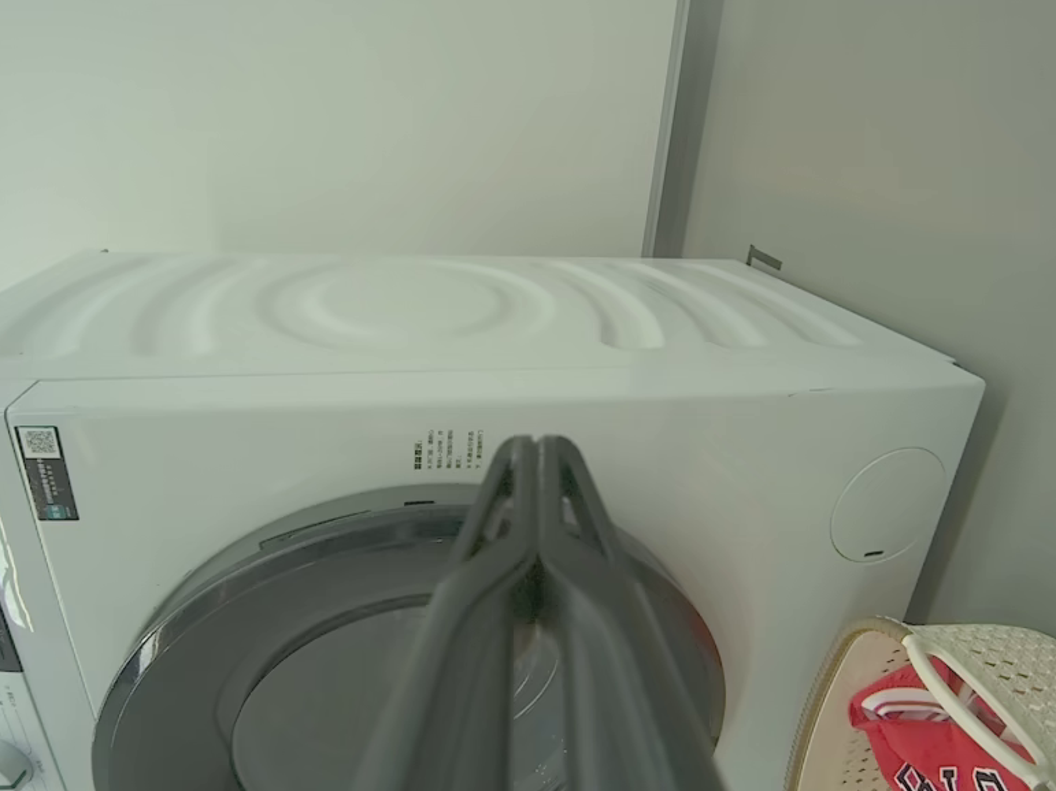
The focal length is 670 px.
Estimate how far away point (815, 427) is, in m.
0.451
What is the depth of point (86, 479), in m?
0.387
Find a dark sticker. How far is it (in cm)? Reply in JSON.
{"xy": [41, 449], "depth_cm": 37.7}
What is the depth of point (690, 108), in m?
0.906
